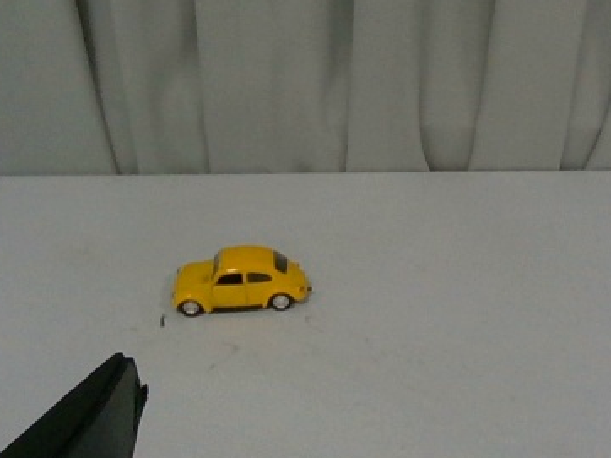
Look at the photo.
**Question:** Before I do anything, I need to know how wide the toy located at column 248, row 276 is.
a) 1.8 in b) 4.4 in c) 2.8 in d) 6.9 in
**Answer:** a

